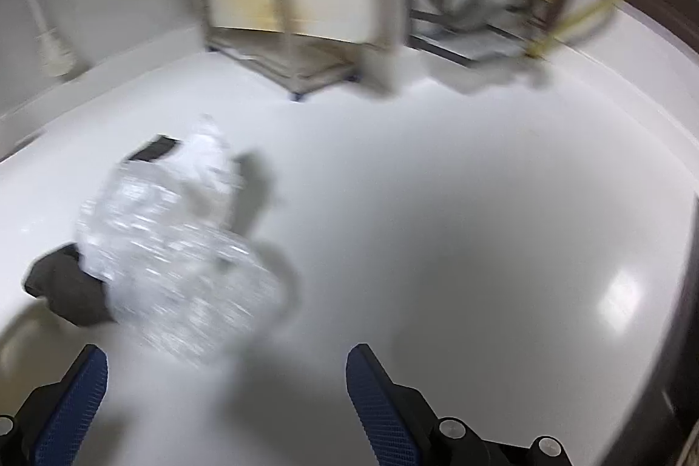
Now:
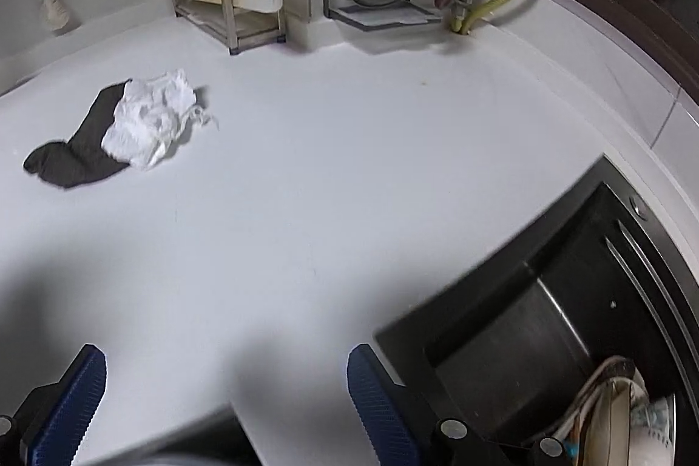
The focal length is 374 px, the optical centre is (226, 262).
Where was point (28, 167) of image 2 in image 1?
[30, 289]
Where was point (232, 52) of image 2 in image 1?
[296, 97]
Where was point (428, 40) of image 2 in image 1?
[511, 69]
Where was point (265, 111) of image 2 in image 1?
[366, 191]
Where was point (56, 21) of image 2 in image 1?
[60, 64]
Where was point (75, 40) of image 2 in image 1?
[86, 87]
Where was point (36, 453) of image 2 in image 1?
on the gripper
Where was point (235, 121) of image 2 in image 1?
[327, 208]
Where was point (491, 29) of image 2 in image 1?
[568, 51]
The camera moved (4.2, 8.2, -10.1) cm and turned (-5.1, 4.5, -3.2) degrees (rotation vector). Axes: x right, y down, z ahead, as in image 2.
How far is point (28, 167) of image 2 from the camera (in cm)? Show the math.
Same point in image 1: (30, 289)
Lens distortion: too large to triangulate
Depth by eye ≈ 31.9 cm
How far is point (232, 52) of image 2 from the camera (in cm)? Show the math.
Same point in image 1: (296, 97)
Lens distortion: too large to triangulate
Depth by eye ≈ 41.7 cm
